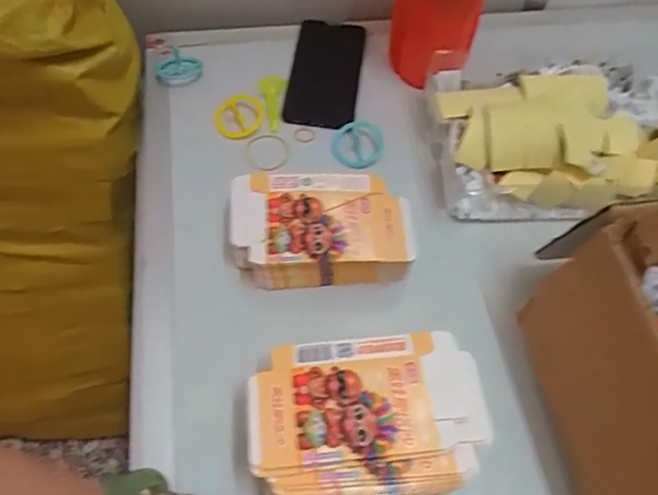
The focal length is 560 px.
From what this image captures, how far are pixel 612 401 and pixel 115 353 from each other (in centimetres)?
70.0

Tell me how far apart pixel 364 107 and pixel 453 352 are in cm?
31.7

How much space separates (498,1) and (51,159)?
22.24 inches

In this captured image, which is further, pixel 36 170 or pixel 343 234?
pixel 36 170

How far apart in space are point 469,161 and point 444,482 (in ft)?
0.94

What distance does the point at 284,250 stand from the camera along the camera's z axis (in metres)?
0.44

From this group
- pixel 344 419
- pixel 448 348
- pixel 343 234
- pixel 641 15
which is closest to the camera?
pixel 344 419

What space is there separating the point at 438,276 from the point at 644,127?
24.7cm

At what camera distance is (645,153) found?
0.52 meters

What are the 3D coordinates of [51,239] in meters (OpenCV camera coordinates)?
(-0.329, -0.010, 0.662)

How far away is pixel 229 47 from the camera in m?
0.63

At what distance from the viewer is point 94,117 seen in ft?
1.76

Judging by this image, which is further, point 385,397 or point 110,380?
point 110,380

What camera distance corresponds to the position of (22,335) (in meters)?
0.79

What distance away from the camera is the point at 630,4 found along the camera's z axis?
2.222 feet

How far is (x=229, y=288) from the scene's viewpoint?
0.68m

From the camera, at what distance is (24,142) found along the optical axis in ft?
1.77

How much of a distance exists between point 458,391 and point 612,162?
0.929 feet

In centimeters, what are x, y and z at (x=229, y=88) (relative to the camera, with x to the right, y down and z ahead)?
(-10.6, -16.9, 59.2)

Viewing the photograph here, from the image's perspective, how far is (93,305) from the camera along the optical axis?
29.78 inches

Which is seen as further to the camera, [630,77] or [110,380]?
[110,380]

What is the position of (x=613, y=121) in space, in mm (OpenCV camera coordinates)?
(273, -121, 535)

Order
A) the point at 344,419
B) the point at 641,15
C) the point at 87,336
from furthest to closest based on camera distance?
the point at 87,336 > the point at 641,15 > the point at 344,419
